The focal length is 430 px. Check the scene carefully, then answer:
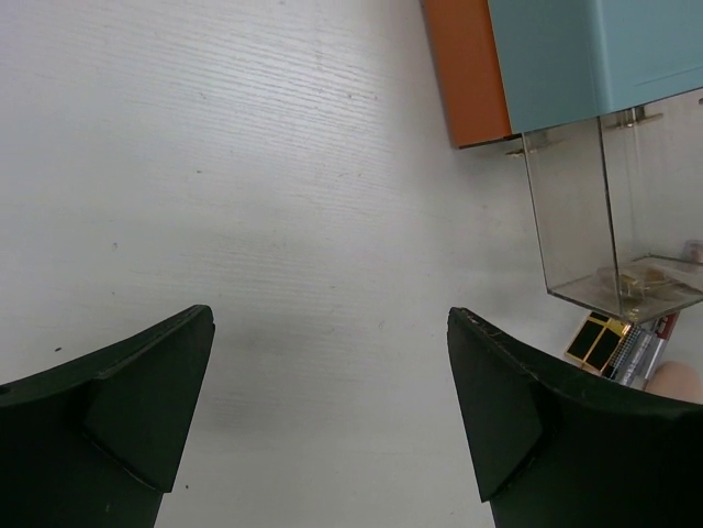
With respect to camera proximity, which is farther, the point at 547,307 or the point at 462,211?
the point at 547,307

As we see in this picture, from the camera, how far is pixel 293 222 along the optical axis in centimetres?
30.9

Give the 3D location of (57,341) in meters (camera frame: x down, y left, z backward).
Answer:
(0.050, 0.193, -0.288)

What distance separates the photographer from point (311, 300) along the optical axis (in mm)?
321

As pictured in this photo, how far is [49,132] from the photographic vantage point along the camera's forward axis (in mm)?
268

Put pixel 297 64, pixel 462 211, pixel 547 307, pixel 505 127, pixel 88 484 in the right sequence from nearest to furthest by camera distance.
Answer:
pixel 88 484, pixel 505 127, pixel 297 64, pixel 462 211, pixel 547 307

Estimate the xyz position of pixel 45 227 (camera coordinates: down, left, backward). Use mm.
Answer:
(-27, 193, -276)

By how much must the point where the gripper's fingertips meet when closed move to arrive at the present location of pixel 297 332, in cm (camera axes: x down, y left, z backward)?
(3.1, 2.9, -17.3)

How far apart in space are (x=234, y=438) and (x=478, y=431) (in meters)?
0.256

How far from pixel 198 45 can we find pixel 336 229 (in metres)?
0.151

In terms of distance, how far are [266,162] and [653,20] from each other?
0.221 meters

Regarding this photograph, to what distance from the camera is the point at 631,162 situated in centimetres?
35.8

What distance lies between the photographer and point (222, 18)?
0.278 metres

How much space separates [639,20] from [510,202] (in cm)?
17.0

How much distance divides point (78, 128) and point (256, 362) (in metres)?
0.196

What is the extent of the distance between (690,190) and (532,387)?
410 millimetres

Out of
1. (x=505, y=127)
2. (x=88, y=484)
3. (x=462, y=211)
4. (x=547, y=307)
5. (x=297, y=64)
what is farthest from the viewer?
(x=547, y=307)

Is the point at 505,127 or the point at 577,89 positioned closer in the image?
the point at 577,89

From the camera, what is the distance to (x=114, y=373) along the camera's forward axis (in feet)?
0.288

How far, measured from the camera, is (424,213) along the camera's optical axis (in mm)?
328

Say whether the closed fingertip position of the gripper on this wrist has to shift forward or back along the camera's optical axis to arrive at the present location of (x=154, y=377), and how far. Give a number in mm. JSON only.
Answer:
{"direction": "back", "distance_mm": 44}

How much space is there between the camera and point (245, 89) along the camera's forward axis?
0.288 metres

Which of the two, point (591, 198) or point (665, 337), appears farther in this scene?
point (665, 337)

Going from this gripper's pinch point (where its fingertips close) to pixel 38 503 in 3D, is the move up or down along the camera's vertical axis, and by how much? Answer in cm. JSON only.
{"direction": "down", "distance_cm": 2.2}

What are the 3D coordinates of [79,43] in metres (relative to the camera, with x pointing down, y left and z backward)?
(-0.139, 0.163, -0.264)

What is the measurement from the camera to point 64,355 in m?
0.291

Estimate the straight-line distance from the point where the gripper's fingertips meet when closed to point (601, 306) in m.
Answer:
0.163
